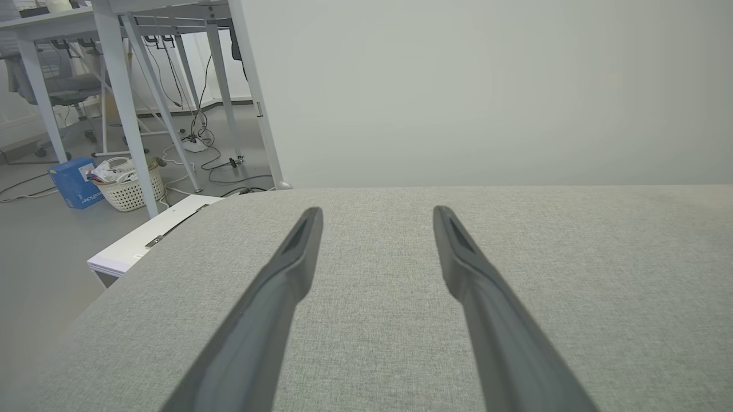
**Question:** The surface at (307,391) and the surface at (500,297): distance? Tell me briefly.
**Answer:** 187 mm or so.

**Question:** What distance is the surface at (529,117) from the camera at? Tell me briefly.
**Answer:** The depth is 575 mm.

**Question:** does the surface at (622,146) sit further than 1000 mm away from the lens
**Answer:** no

